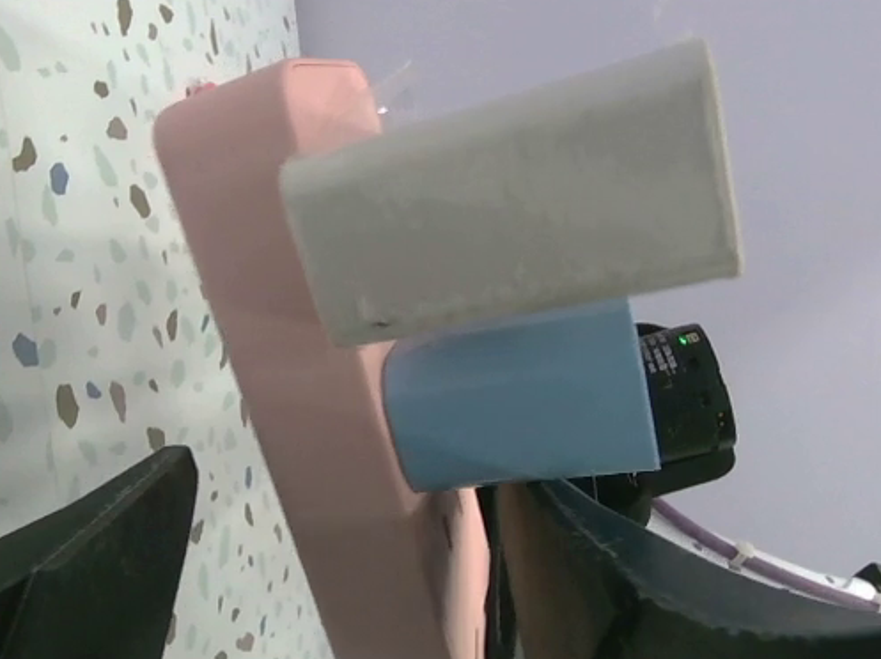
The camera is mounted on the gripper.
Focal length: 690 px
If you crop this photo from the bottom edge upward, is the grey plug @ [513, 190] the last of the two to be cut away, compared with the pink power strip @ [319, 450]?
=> Yes.
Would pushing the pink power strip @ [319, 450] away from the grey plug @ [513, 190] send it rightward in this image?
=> No.
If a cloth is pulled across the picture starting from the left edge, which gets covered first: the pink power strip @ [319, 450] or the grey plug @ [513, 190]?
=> The pink power strip.
